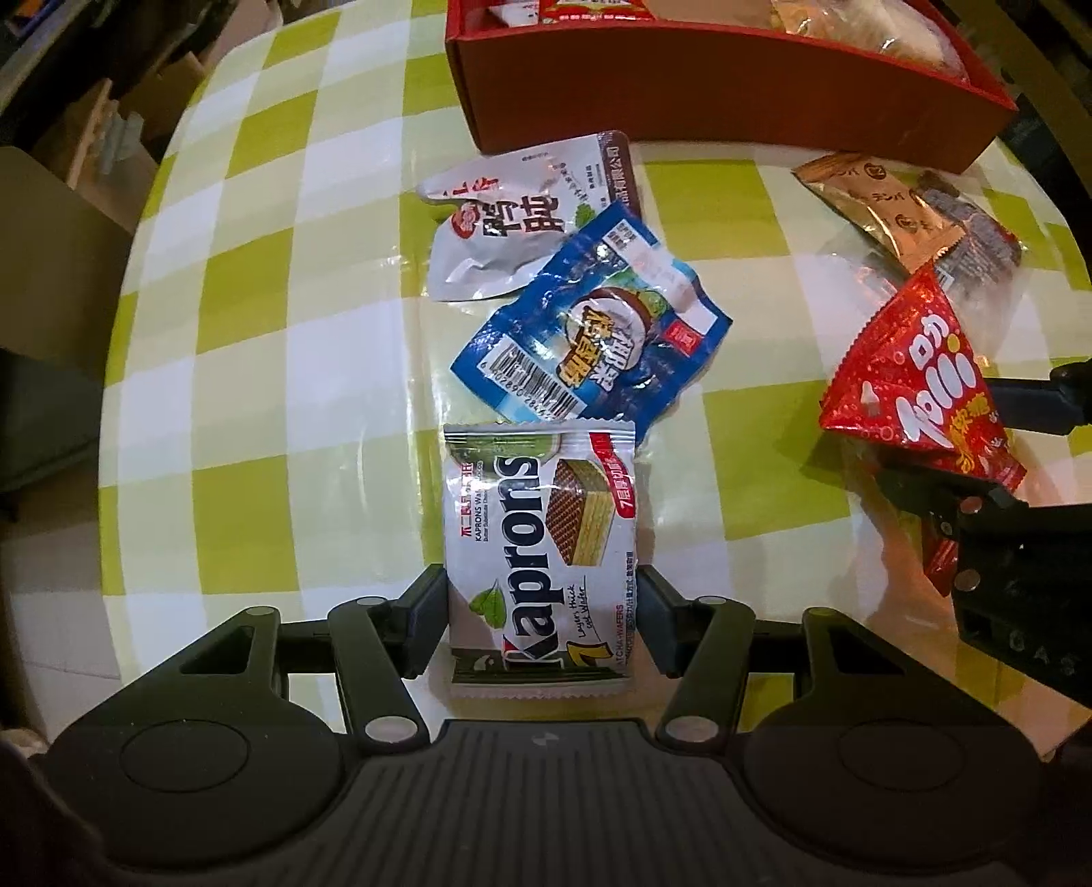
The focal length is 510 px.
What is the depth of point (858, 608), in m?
0.169
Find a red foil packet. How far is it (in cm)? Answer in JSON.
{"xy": [908, 386], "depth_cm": 13.7}
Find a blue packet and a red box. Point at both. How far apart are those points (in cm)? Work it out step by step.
Blue packet: pixel (615, 325), depth ≈ 17.2 cm
Red box: pixel (532, 84), depth ≈ 16.1 cm
Gap across the image ≈ 10.5 cm
Depth gap = 17.2 - 16.1 = 1.1 cm
Total distance = sqrt(gap across the image^2 + depth gap^2) = sqrt(10.5^2 + 1.1^2) = 10.6 cm
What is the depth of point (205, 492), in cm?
18.8
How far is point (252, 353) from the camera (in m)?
0.195
